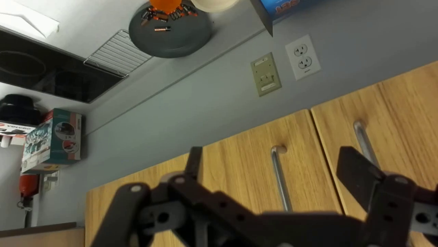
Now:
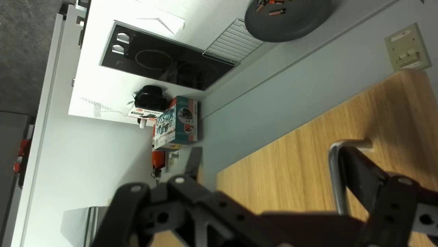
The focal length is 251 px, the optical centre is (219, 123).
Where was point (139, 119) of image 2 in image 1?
[1, 136]
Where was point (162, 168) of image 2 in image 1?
[34, 196]
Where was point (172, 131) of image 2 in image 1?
[46, 150]
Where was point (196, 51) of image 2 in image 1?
[76, 58]
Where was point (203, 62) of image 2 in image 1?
[86, 72]
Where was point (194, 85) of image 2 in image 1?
[79, 97]
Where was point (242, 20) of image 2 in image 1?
[127, 31]
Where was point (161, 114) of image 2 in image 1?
[33, 129]
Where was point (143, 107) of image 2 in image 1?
[5, 120]
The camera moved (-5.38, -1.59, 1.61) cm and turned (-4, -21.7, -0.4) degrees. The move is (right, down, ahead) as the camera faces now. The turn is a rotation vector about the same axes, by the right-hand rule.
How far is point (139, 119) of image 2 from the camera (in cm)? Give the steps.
Same point in image 1: (1, 136)
Lens distortion: small
Without the rotation = (1, 136) rotated by (4, 21.7, 0.4) degrees = (131, 117)
Parallax in x = 131 - 139 = -8 px, too small to triangulate
Depth ≈ 154.5 cm
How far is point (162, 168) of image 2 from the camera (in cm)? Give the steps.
Same point in image 1: (34, 196)
Lens distortion: small
Without the rotation = (34, 196) rotated by (4, 21.7, 0.4) degrees = (154, 166)
Parallax in x = 154 - 162 = -8 px, too small to triangulate
Depth ≈ 172.7 cm
